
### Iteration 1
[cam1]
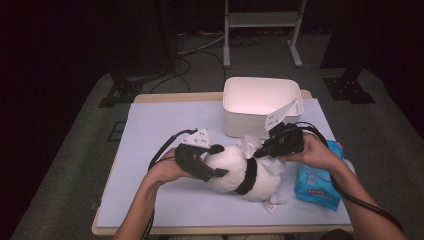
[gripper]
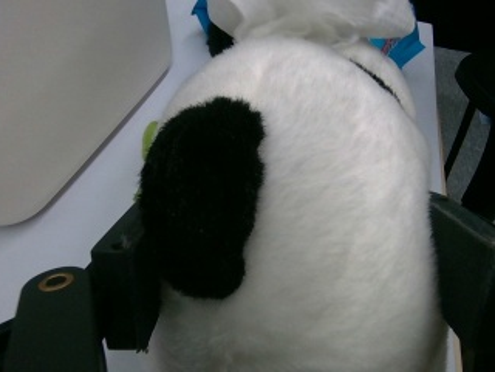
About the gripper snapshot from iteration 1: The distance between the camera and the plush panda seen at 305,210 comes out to 0.072 m.

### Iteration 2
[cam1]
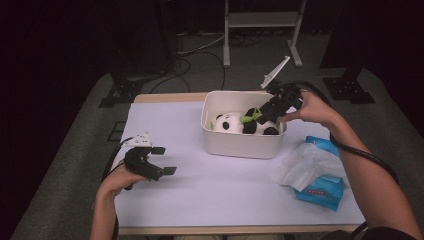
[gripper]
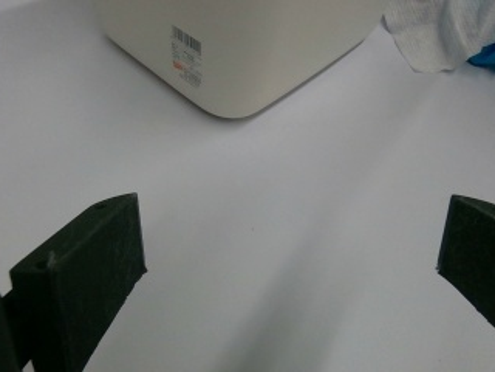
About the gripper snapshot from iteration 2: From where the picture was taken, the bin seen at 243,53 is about 0.196 m away.
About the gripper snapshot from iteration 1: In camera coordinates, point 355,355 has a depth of 0.069 m.
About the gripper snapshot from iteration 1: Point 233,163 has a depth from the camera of 0.072 m.
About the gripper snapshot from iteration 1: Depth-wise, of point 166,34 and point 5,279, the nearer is point 5,279.
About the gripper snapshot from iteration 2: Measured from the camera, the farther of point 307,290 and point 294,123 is point 294,123.
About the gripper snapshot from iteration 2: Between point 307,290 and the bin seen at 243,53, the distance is 0.141 m.
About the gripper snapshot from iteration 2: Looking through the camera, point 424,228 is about 0.223 m away.
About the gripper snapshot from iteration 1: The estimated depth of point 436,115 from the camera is 0.328 m.
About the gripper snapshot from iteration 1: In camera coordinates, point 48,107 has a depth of 0.229 m.
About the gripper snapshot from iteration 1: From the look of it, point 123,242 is 0.074 m from the camera.
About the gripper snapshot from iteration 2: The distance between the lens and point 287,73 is 0.242 m.
